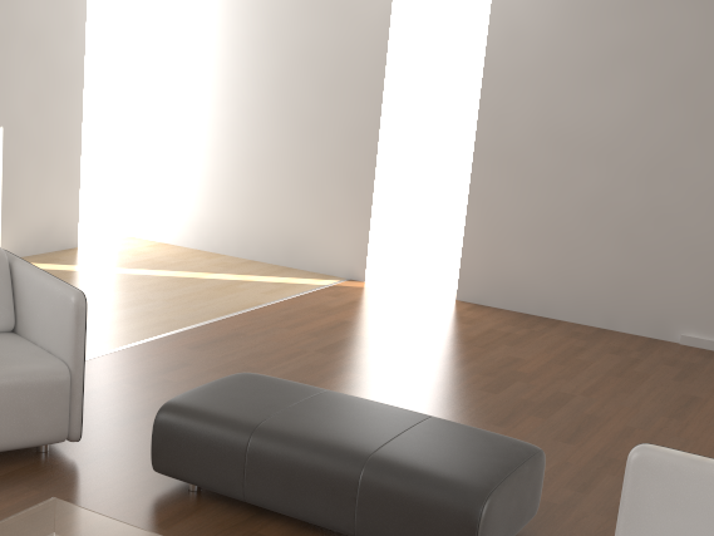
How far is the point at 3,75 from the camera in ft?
24.2

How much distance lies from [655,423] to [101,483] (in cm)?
276

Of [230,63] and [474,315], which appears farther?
[230,63]

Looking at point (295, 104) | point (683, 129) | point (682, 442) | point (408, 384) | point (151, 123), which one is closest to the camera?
point (682, 442)

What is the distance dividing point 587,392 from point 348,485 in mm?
2530

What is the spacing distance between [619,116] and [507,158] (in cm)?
76

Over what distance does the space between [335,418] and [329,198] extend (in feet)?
14.0

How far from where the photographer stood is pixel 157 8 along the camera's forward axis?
28.1ft

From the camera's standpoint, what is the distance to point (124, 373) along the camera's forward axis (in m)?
5.38

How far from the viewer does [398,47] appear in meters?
7.90

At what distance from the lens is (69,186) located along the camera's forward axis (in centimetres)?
816

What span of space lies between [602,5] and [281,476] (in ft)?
14.5

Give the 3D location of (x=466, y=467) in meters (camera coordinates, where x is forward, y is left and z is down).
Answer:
(3.65, -0.35, 0.65)

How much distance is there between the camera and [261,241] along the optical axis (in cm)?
843

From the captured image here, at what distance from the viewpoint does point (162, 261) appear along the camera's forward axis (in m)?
8.12

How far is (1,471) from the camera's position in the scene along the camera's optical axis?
4056 millimetres

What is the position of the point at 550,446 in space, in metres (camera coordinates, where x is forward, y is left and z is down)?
(4.98, -0.85, 0.79)

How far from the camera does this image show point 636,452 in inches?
121

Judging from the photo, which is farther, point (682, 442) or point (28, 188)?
point (28, 188)

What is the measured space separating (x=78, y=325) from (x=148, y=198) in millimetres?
4801

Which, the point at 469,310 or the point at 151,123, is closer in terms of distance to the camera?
the point at 469,310

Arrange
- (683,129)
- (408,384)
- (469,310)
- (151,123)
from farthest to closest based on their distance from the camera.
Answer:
(151,123) → (469,310) → (683,129) → (408,384)

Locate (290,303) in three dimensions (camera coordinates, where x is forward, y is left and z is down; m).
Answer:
(7.20, 0.43, 0.23)
